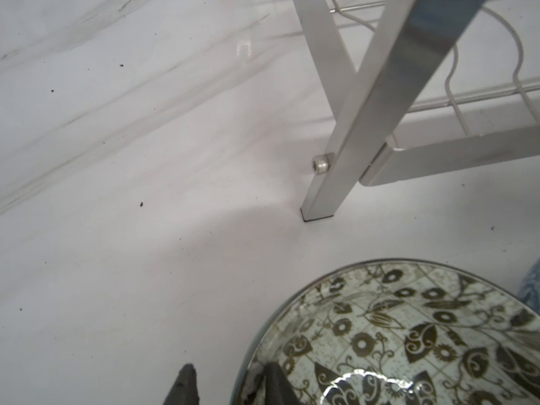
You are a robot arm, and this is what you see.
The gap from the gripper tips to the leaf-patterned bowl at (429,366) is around 3.4 in.
